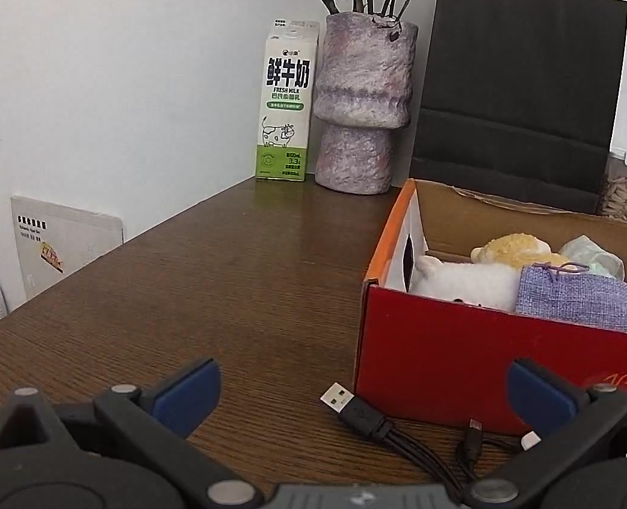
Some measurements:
From the viewpoint of this photo, the point at column 561, row 448 is 2.5 in away.
From the viewpoint of this photo, the point at column 45, row 465 is 2.4 in away.
From the viewpoint of this photo, the point at column 121, row 287 is 12.6 in away.
From the viewpoint of this photo, the point at column 514, row 423 is 7.6 in away.
From the viewpoint of this photo, the point at column 487, row 31 is 19.2 in away.
From the viewpoint of this photo, the point at column 490, row 296 is 10.0 in away.
The point at column 201, row 327 appears at a camera distance of 11.1 in.
The vector from the point at column 201, row 327 to the point at column 561, row 448 has a length of 9.7 in.
